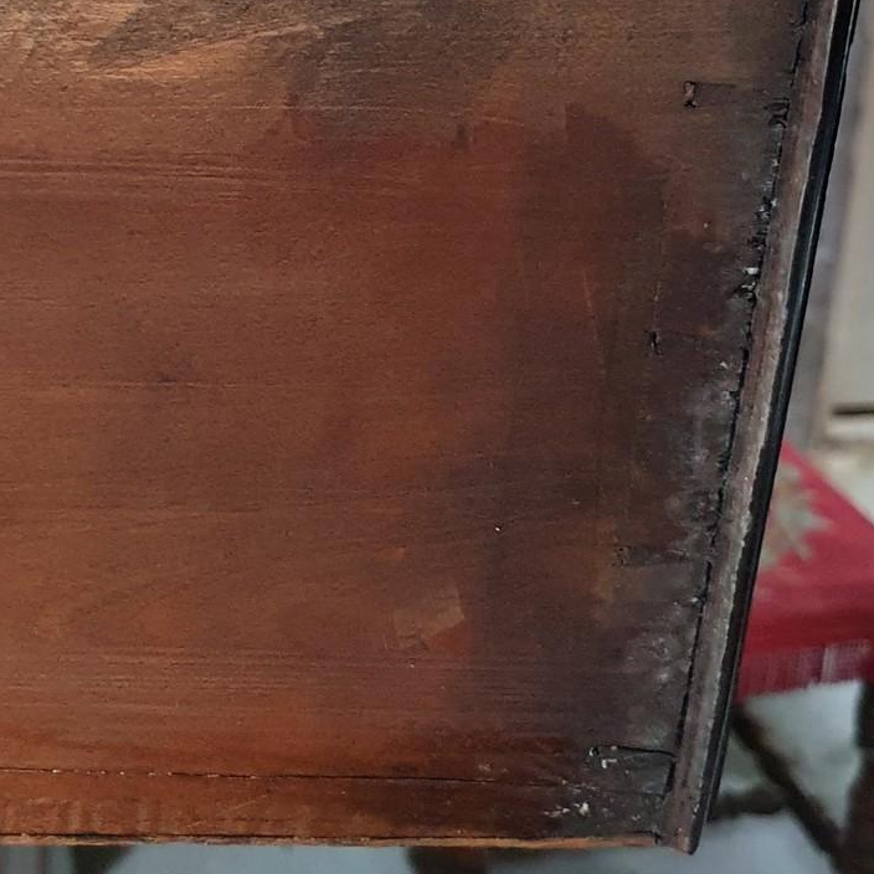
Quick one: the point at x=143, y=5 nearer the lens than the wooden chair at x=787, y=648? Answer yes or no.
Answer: Yes.
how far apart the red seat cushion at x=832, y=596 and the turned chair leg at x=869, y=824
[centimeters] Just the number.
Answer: 29.9
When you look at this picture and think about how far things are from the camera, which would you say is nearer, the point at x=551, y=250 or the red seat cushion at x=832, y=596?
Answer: point at x=551, y=250
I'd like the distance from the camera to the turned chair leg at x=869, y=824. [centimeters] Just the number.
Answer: 305.6
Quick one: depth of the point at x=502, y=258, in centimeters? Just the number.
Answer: 154.4
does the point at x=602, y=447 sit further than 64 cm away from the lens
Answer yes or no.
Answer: Yes.
